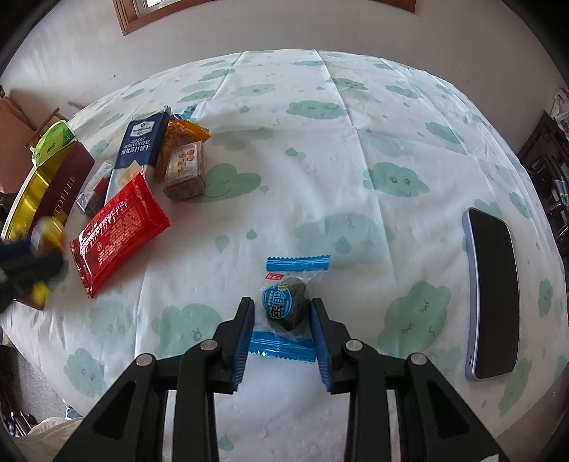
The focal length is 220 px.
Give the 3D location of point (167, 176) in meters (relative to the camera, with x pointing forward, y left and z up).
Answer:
(0.155, 0.092, 0.057)

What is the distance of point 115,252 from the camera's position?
0.133 meters

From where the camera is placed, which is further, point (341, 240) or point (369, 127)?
point (369, 127)

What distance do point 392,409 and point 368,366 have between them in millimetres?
79

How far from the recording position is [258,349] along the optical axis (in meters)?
0.111

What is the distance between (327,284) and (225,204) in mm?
98

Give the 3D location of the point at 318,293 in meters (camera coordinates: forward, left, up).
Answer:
(0.132, -0.024, -0.030)

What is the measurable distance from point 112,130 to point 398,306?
461 mm

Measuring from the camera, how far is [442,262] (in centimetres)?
13.4

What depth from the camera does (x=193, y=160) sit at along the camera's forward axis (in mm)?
158

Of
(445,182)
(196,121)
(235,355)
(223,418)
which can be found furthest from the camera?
(196,121)

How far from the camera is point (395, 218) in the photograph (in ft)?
0.499

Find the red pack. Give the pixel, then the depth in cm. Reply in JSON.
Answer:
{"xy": [119, 233], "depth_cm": 13.4}

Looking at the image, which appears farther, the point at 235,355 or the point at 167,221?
the point at 167,221

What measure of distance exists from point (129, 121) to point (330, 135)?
0.326 meters

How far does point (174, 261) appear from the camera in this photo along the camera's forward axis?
14.7 cm

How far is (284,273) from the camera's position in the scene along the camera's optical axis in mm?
129

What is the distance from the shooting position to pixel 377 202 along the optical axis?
0.522 ft
